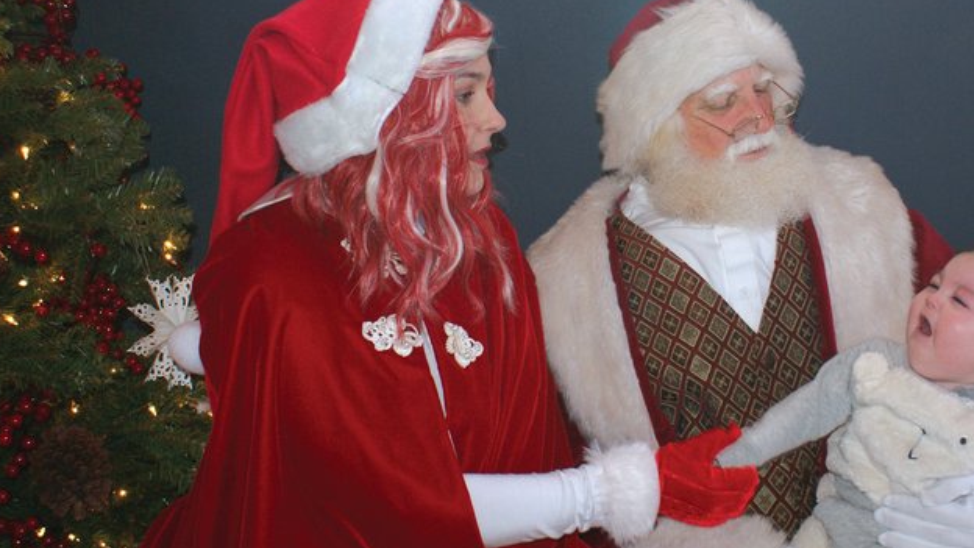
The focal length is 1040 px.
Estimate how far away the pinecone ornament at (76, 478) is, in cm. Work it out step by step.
Endpoints: (72, 424), (72, 520)
True size ≈ 22.7 cm
Size in pixels = 520 − 424 = 96 px
Distance from the camera = focal length × true size / size in pixels = 1040 × 22.7 / 96 = 245.9 cm
